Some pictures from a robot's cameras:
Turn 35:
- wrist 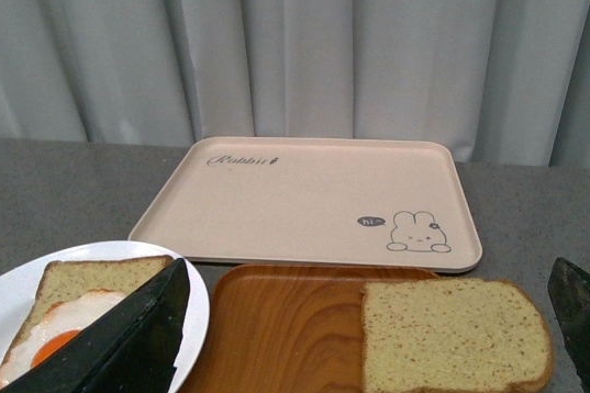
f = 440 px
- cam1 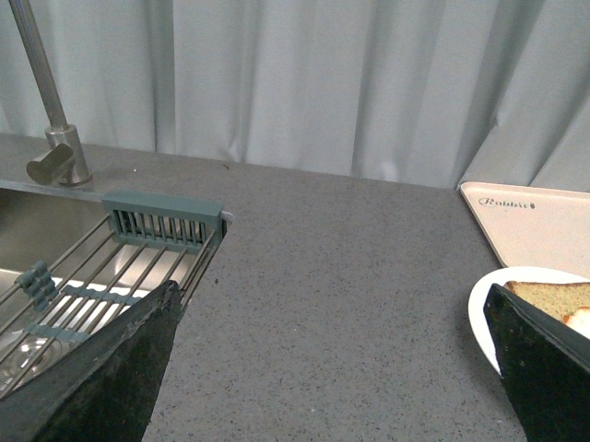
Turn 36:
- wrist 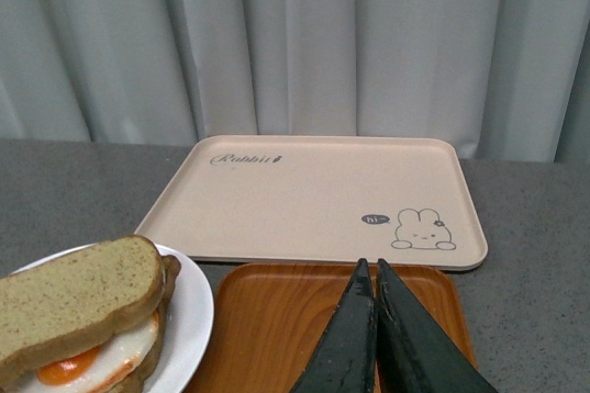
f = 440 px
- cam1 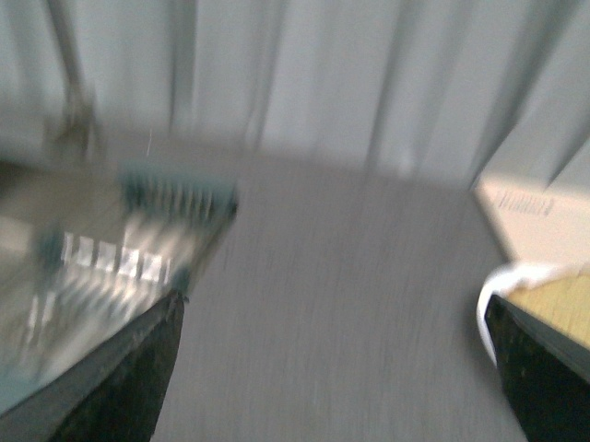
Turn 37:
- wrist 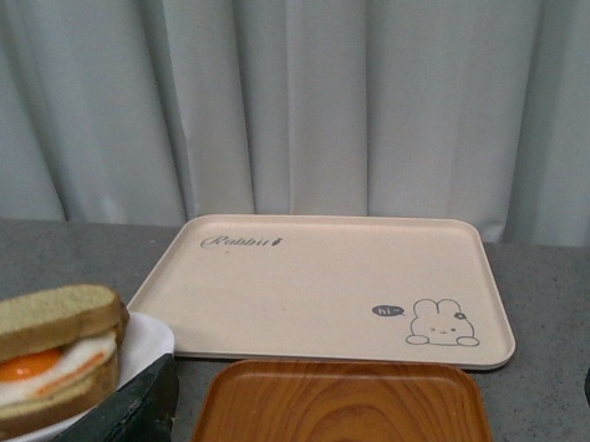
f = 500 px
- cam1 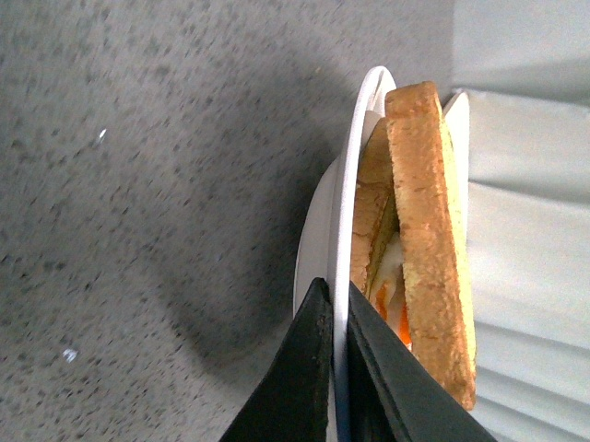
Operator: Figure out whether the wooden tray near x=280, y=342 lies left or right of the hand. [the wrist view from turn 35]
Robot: left
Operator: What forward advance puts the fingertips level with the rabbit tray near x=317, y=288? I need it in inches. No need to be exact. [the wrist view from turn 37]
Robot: 15 inches
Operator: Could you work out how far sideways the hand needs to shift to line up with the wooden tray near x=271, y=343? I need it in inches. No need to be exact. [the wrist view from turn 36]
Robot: left: 2 inches
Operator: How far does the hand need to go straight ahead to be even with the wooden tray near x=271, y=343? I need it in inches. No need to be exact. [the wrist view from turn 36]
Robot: 7 inches
